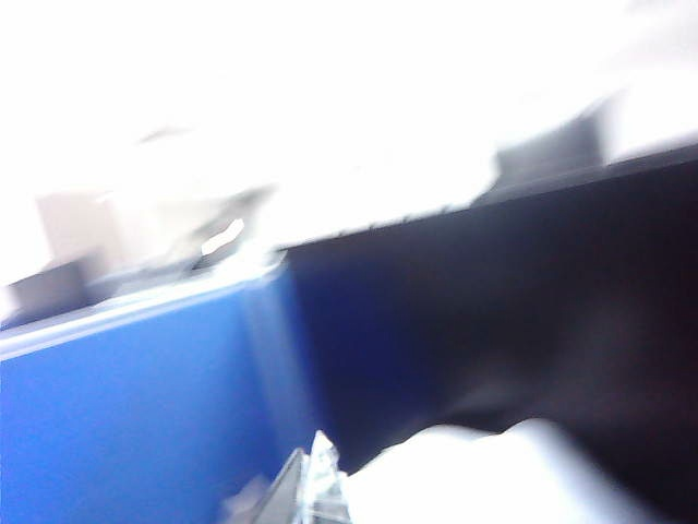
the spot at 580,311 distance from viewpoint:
37.1 centimeters
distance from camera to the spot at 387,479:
42.6 centimeters
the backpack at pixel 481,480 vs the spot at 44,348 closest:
the backpack at pixel 481,480
